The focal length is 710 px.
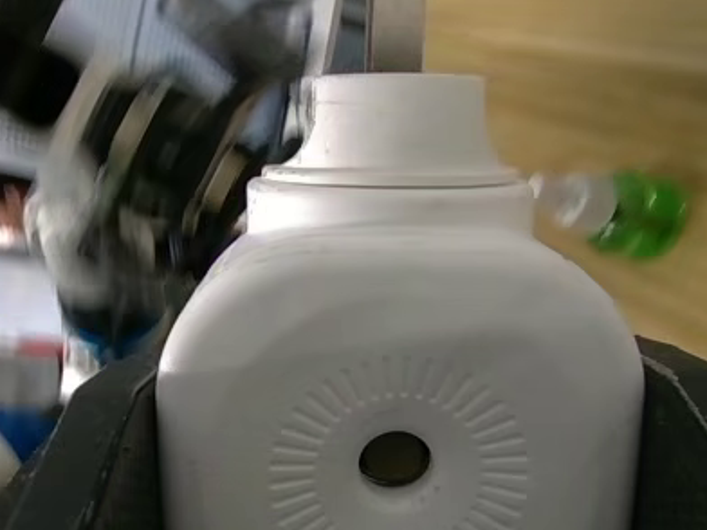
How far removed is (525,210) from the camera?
8.5 centimetres

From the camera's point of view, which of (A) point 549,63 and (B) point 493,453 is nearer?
(B) point 493,453

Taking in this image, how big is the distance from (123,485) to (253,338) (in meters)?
0.020

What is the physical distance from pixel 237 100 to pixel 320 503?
204mm

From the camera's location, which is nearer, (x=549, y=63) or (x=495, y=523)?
(x=495, y=523)

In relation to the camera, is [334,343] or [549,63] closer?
[334,343]

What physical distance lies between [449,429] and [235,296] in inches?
1.11

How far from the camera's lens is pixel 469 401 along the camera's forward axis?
0.257 feet

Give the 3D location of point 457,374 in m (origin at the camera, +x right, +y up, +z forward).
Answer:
(0.011, -0.012, 0.077)

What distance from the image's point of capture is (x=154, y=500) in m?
0.078

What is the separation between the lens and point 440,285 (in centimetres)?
7.5

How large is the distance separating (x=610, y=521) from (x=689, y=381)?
1.9 cm

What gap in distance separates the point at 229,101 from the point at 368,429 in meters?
0.203

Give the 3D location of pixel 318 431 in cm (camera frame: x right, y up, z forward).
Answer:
(-0.4, -1.9, 7.8)

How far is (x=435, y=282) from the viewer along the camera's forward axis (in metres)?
0.075

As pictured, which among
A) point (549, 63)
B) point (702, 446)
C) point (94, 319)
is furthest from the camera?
point (549, 63)

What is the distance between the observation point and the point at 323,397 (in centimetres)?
7.7

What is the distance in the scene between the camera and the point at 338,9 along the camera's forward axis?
0.971 metres

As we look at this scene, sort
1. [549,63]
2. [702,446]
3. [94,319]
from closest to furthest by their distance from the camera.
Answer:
[702,446]
[94,319]
[549,63]

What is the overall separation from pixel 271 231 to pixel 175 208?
0.637ft

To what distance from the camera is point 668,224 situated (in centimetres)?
34.2

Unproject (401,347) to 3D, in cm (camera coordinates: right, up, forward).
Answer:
(0.5, -0.9, 7.6)

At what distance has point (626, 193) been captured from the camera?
34.3cm
